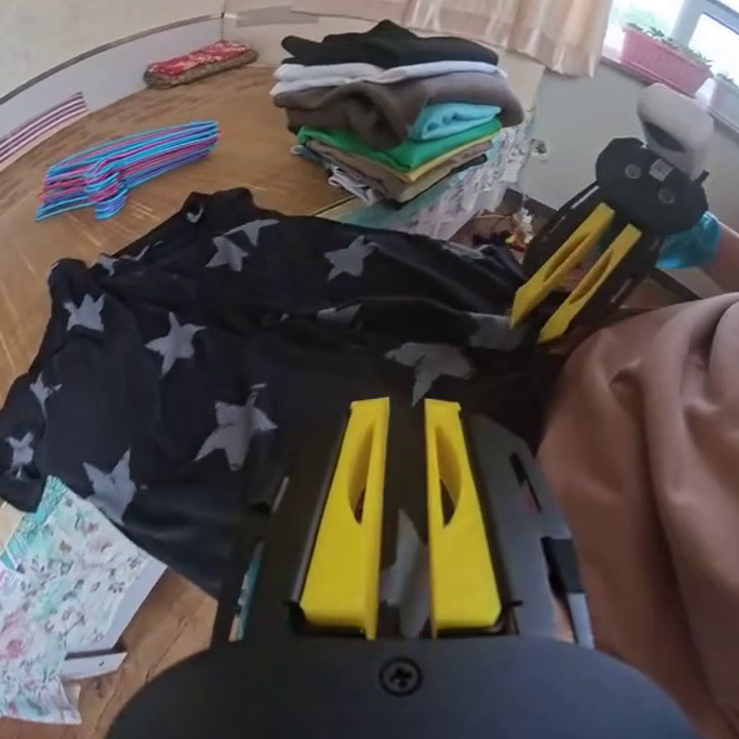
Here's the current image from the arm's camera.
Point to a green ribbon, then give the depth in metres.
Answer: can't see any green ribbon
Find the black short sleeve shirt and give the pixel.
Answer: column 185, row 350
